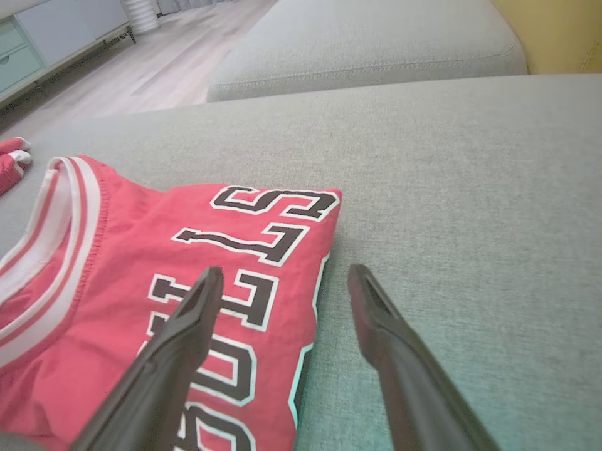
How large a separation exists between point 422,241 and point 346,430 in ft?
0.357

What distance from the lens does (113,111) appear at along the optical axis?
159.9cm

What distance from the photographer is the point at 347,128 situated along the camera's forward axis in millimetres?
286

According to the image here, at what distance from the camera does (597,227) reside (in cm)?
17.3

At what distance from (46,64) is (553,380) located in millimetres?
2798

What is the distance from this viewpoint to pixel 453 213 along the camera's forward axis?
19.3cm

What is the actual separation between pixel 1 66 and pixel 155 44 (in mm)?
1139

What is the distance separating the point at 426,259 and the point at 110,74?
267.0cm

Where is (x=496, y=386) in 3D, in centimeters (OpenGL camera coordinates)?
(8.3, -6.8, -12.9)

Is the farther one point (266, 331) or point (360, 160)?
point (360, 160)

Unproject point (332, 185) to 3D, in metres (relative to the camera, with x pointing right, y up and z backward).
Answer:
(0.022, 0.029, -0.230)

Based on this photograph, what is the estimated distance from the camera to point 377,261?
0.179 meters

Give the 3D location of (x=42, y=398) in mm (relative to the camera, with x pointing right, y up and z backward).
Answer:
(-127, -84, -133)

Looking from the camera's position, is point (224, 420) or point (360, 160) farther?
point (360, 160)

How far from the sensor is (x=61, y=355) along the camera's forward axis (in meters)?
0.153

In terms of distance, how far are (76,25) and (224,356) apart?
297.9 cm

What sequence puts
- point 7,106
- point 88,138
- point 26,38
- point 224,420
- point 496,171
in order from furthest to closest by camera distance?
point 7,106 > point 26,38 > point 88,138 > point 496,171 > point 224,420

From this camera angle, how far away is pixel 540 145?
0.228 m

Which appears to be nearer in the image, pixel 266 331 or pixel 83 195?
pixel 266 331

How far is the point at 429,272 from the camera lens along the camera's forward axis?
0.555ft

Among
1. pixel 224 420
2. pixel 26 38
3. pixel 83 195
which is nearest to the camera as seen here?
pixel 224 420

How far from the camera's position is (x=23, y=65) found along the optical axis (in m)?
1.831

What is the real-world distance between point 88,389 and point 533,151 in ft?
1.006
